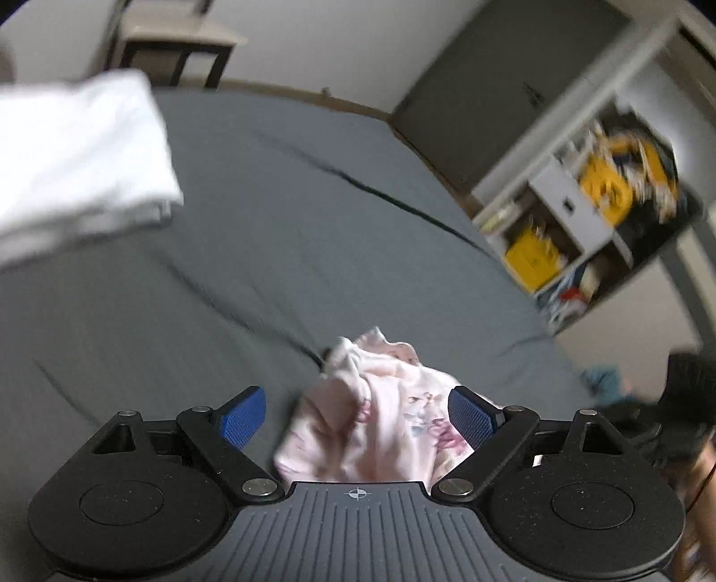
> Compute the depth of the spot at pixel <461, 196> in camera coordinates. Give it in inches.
around 83.4 inches
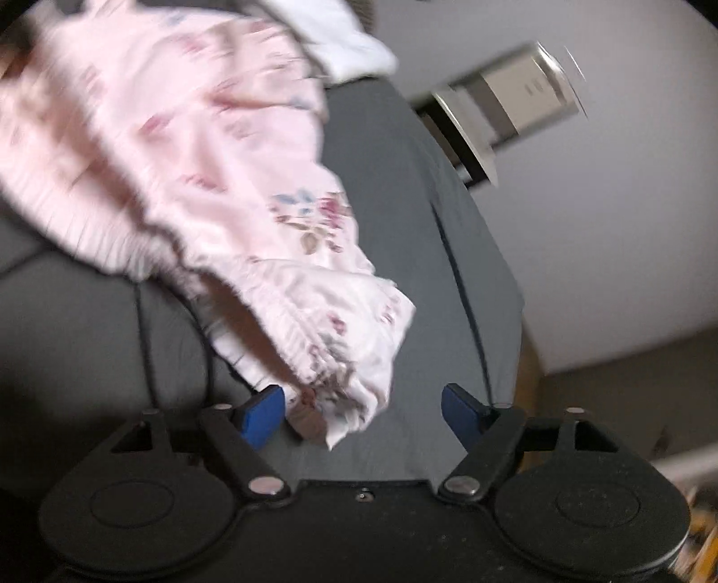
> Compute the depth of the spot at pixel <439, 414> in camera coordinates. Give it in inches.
around 11.7 inches
